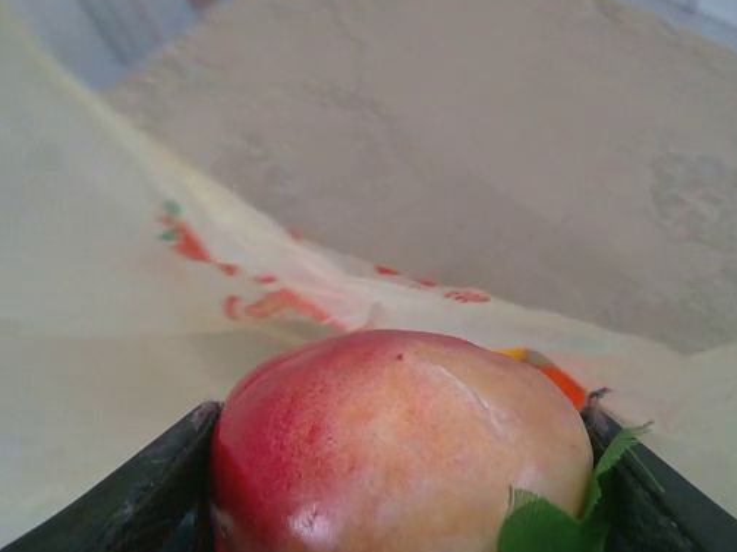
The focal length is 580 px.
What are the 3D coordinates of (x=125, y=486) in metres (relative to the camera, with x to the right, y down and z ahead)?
(-0.029, 0.026, 0.073)

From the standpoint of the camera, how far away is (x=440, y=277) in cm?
43.2

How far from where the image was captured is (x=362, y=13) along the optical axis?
563 mm

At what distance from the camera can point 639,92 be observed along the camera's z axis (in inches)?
18.84

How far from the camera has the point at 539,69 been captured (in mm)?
503

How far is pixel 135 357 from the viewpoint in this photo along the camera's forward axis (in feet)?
1.424

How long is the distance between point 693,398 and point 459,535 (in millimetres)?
359

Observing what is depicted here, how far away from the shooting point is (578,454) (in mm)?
82

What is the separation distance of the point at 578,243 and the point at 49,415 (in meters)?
0.408

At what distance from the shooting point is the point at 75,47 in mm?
593

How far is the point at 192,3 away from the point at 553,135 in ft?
1.471

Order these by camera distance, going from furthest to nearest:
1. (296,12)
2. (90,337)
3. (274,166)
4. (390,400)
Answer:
(296,12)
(274,166)
(90,337)
(390,400)

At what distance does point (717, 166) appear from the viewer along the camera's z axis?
1.441ft

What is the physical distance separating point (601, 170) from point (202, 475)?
436 mm

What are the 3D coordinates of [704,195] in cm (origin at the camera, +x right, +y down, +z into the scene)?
(25.9, -6.2, 43.0)

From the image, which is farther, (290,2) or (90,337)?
(290,2)

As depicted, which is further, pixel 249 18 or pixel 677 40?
pixel 249 18

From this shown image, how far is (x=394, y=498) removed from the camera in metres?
0.074

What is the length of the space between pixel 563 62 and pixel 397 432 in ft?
1.663

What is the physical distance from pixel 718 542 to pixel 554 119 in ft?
1.525

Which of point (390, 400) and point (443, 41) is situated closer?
point (390, 400)

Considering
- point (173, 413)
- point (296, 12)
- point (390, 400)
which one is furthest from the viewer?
point (296, 12)

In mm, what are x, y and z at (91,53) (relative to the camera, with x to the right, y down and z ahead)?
(-293, -236, 608)
